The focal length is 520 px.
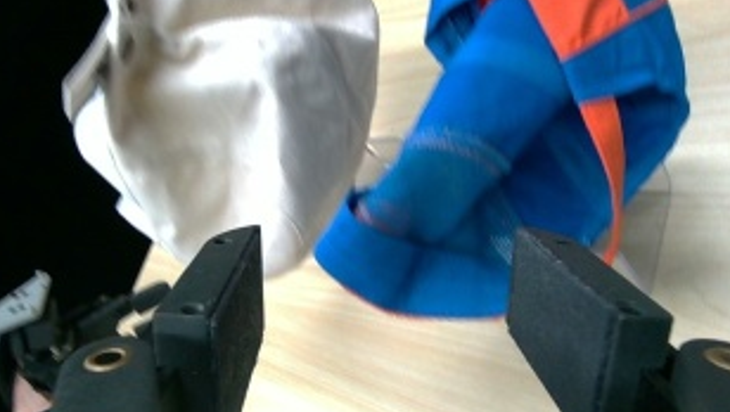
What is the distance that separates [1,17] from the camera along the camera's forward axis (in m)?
1.057

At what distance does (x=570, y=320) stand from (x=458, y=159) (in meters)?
0.132

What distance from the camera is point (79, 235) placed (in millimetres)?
1180

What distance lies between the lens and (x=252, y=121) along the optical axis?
10.64 inches

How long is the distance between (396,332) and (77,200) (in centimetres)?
106.9

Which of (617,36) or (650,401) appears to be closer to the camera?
(650,401)

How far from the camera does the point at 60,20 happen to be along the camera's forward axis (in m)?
1.144

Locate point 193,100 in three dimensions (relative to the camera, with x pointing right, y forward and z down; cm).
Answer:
(-9.0, 26.8, -5.5)

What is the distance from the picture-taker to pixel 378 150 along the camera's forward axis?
1.509 ft

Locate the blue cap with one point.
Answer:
[539, 136]

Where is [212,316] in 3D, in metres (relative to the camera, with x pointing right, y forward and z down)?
(-0.021, 0.070, 0.015)

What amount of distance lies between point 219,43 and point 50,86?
1089 mm

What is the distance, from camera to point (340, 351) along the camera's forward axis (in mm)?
401

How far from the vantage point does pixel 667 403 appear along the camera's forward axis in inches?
2.64

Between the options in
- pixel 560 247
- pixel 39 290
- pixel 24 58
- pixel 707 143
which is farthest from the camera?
pixel 24 58

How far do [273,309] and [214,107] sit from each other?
0.812ft

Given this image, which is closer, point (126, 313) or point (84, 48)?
point (126, 313)

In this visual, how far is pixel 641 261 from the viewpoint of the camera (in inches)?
11.68
